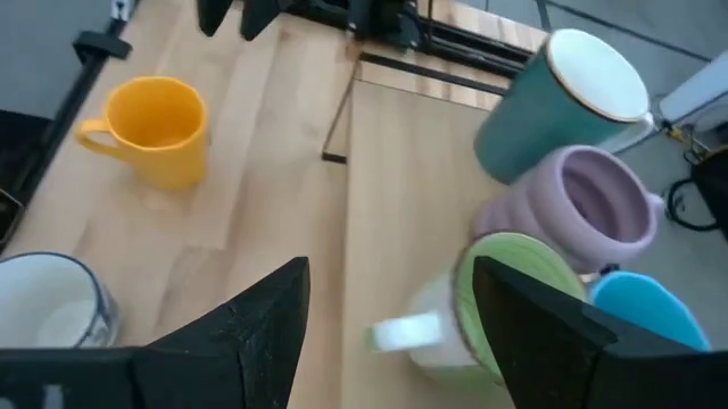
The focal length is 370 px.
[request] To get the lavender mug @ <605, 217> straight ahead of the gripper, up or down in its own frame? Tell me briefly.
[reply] Go down.
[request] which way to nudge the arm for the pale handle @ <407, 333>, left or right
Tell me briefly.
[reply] It's right for the pale handle @ <407, 333>.
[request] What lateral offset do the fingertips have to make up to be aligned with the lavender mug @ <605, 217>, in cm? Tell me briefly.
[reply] Just about 16.8 centimeters to the right.
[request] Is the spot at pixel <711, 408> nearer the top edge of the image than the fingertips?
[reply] No.
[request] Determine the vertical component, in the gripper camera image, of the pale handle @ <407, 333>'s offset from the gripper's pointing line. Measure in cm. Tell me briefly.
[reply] It's 7.3 centimeters down.
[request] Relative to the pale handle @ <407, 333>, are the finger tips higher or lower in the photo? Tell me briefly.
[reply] The finger tips are higher in the photo.
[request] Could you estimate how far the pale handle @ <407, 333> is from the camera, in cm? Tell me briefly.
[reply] Approximately 19.2 centimeters.
